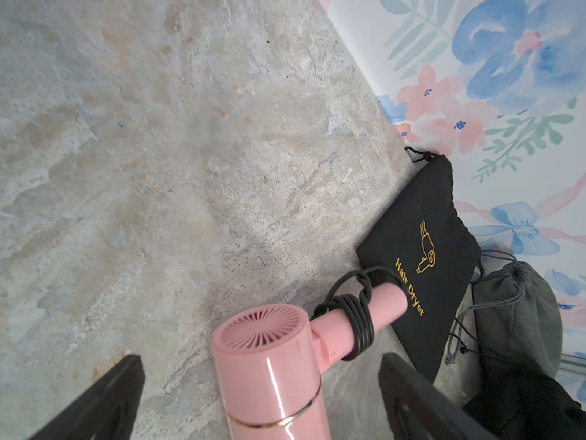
**Q: lateral offset of the black pouch at 419,240 from the end effector's fingertips.
A. right by 8.9 inches B. left by 8.9 inches**
A

**Report fingertip-to-pink hair dryer at 273,350 range.
A. 1.2 inches B. 1.7 inches**
B

**How much does the wrist need to advance for the fingertips to be even with the black pouch at 419,240?
A. 89.6 inches B. 20.1 inches C. 9.5 inches D. 42.4 inches**
C

